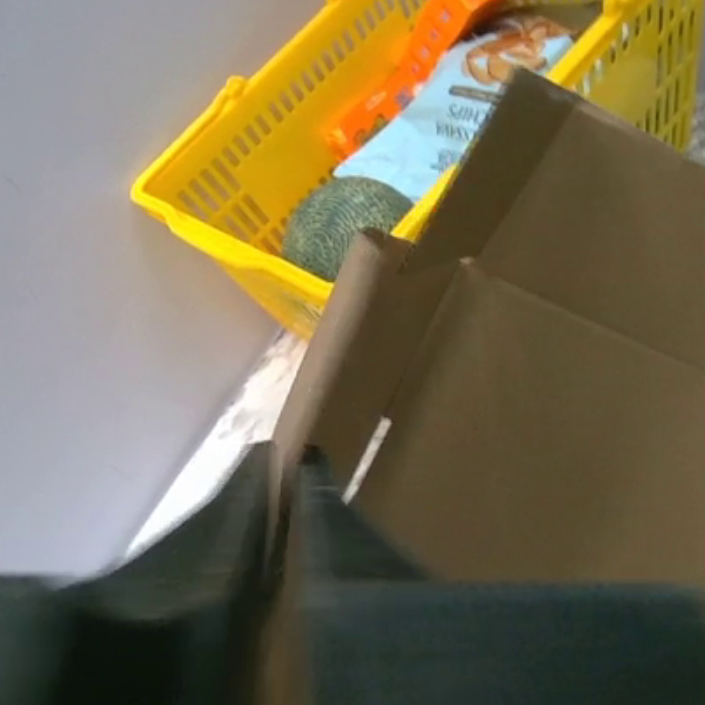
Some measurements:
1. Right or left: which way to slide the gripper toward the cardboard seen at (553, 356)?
Right
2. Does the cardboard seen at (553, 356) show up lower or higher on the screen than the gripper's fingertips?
Higher
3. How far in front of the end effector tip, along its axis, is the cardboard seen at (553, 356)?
3 inches
